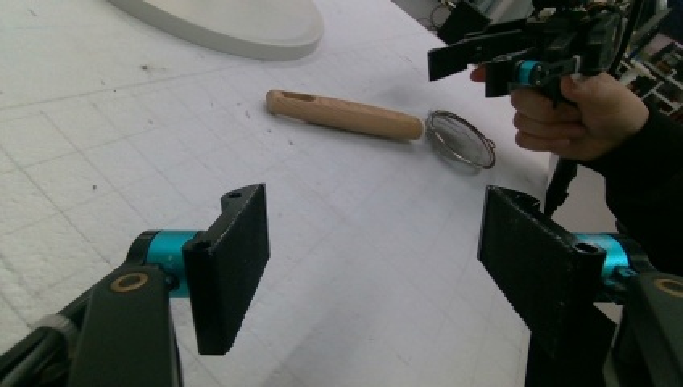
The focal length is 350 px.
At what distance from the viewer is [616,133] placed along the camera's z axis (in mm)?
285

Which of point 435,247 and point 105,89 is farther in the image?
point 435,247

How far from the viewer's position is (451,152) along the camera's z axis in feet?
0.97

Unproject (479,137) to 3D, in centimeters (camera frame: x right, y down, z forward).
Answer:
(14.1, -5.7, 35.8)

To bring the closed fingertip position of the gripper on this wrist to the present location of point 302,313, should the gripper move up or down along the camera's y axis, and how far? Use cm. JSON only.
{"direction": "down", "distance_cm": 4.1}

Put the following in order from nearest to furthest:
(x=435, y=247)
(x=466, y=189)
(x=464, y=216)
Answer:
(x=435, y=247) < (x=464, y=216) < (x=466, y=189)

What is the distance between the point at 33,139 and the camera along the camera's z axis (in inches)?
5.31

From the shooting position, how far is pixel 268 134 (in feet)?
0.68

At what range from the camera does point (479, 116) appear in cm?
41.6

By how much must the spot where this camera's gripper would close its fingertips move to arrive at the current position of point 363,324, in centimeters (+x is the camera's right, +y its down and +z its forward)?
(0.0, 5.0, 3.9)

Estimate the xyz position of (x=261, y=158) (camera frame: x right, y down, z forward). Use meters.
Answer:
(-0.043, -0.019, 0.190)

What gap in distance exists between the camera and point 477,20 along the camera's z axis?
88.12 inches

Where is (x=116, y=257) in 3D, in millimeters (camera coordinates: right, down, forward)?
(-79, 22, 122)

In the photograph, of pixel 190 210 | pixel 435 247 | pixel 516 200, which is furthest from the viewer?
pixel 435 247

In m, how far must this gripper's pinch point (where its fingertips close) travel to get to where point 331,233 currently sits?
0.07

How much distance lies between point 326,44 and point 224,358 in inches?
11.71

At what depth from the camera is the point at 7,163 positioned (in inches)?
4.90

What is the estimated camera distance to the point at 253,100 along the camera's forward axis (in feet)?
0.72

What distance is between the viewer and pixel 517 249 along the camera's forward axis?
0.09 meters

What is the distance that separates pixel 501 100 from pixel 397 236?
1.357 feet

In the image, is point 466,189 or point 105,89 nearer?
point 105,89

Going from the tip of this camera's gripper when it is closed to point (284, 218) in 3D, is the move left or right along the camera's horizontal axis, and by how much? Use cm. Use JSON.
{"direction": "left", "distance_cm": 3.7}

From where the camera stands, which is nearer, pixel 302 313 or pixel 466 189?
pixel 302 313

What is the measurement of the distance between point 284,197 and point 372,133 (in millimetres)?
101

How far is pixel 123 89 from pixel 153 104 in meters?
0.01

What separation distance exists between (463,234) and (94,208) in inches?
8.10
